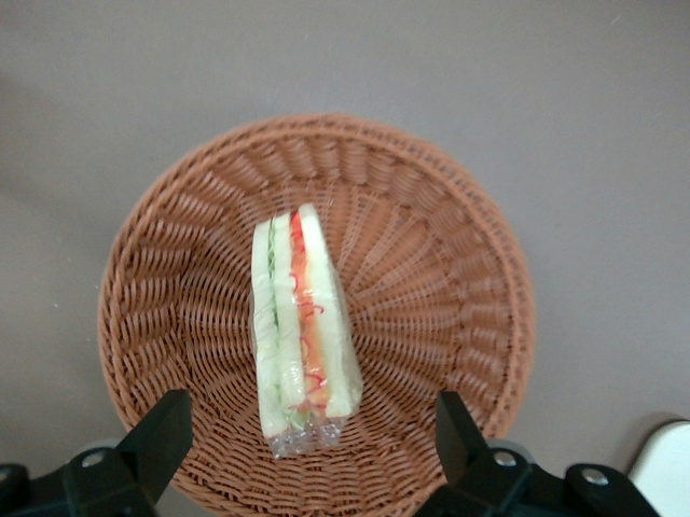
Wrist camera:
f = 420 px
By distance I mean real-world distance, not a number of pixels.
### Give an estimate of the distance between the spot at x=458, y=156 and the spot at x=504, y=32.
Approx. 97 mm.

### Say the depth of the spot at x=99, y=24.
Approx. 306 mm.

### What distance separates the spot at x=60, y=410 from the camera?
Approx. 338 mm.

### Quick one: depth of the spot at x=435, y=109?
Approx. 317 mm.

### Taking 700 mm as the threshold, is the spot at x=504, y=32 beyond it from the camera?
No.

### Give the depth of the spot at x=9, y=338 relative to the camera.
Approx. 331 mm.

